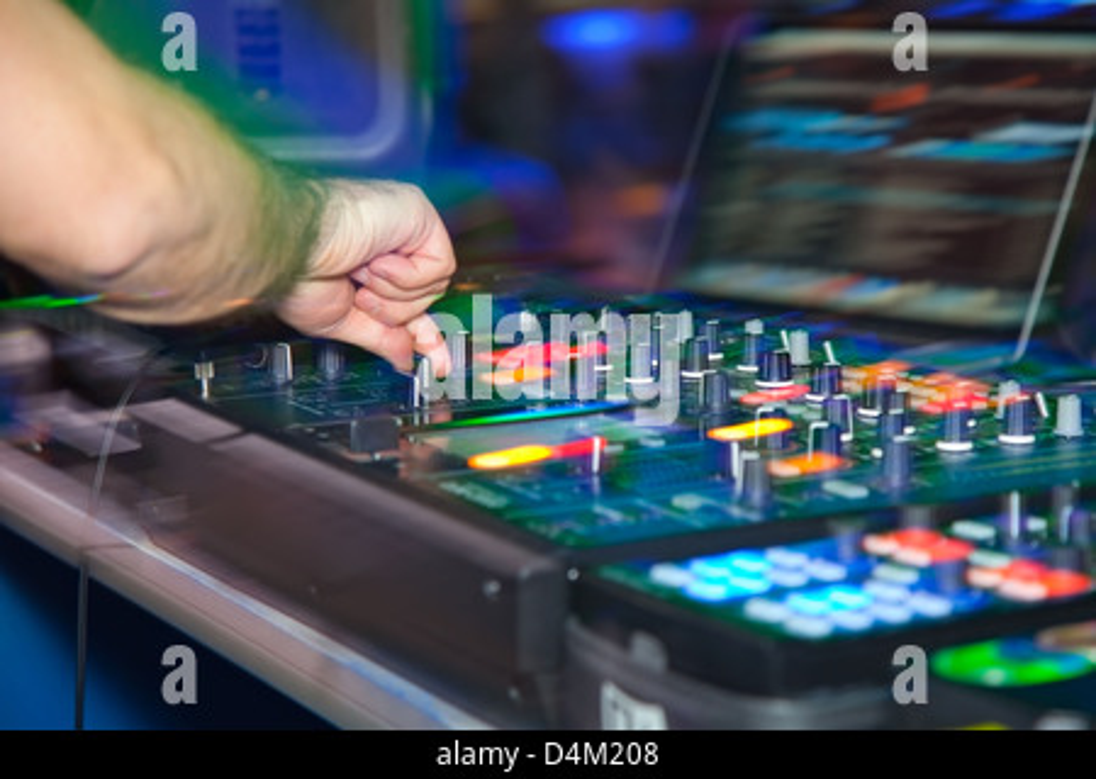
Input: How far does the dj mixer at pixel (634, 497) extend at its longest?
Output: 44 cm
Input: the depth at the dj mixer at pixel (634, 497)?
Output: 114 cm
Input: need distance the cable at pixel (88, 517) to the dj mixer at pixel (634, 497)
Output: 35 cm
